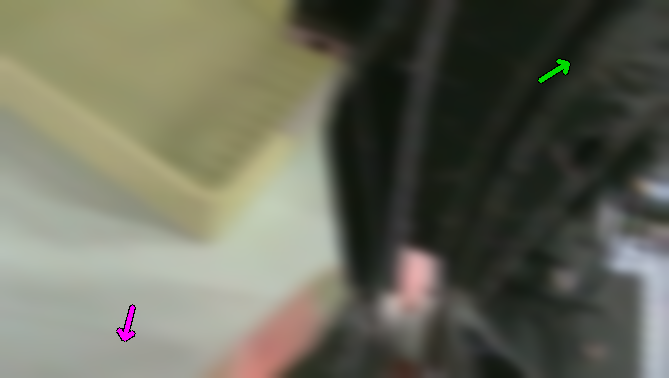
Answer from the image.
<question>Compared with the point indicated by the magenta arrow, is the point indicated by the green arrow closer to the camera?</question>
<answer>Yes</answer>
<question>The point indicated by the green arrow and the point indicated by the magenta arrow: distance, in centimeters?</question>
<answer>40 centimeters</answer>
